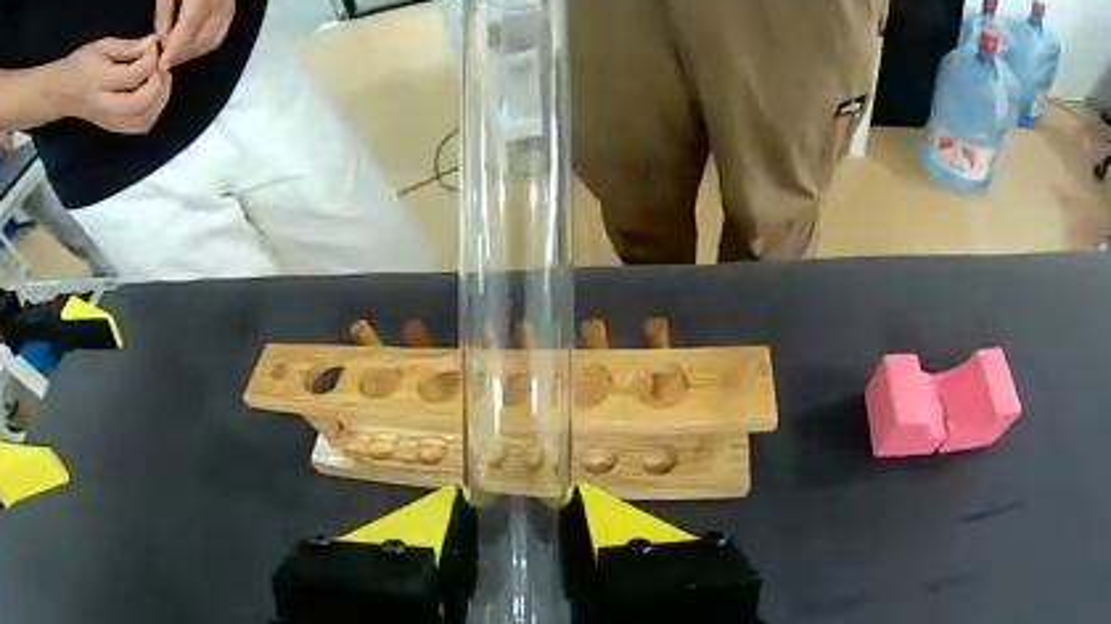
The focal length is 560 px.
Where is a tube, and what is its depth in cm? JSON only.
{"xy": [511, 234], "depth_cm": 9.7}
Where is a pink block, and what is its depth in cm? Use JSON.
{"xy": [905, 419], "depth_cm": 22.1}
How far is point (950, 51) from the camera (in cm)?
124.1
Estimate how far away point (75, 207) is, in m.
0.508
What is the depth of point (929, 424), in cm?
22.0
